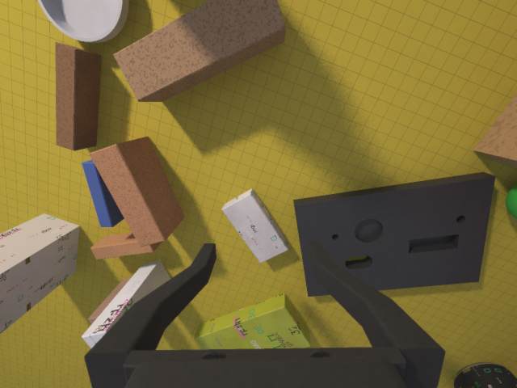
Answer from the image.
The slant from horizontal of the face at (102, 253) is 0 deg.
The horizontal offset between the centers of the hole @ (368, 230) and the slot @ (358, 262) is 4 cm.
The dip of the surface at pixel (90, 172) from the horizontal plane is 0 deg.
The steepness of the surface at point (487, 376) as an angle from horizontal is 90 deg.
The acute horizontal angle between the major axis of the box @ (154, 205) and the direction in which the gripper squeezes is 74 deg.
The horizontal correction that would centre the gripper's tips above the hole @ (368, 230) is 10 cm.
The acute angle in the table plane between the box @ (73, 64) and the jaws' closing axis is 71 deg.
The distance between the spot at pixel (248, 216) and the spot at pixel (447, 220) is 18 cm.
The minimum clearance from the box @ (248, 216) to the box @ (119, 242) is 8 cm.
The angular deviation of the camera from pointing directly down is 21 deg.
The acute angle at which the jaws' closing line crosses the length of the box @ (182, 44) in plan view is 21 deg.
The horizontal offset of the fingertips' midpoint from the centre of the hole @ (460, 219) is 18 cm.
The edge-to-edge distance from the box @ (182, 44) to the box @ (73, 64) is 3 cm.
